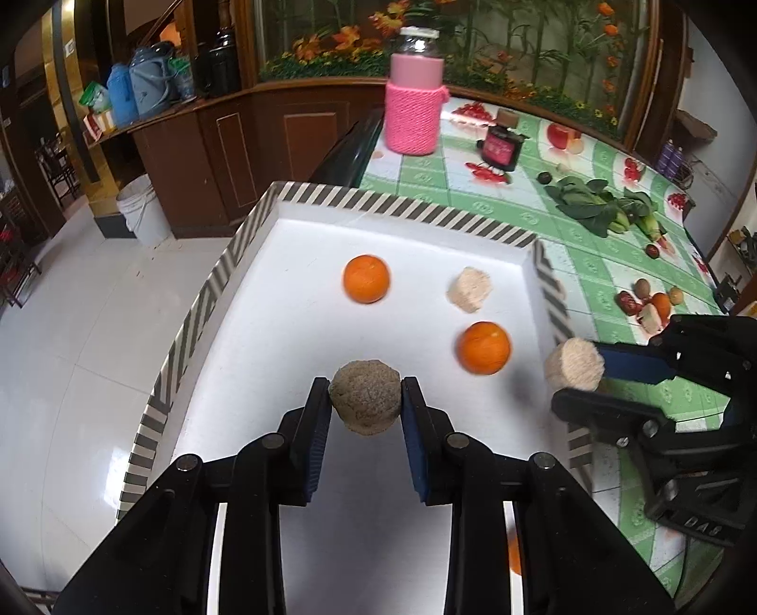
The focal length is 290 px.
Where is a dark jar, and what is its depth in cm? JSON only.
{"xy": [500, 150], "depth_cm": 33.4}
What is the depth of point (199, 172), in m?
1.073
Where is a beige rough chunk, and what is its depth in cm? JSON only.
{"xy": [366, 396], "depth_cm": 10.6}
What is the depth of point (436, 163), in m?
0.351
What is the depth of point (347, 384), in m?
0.109
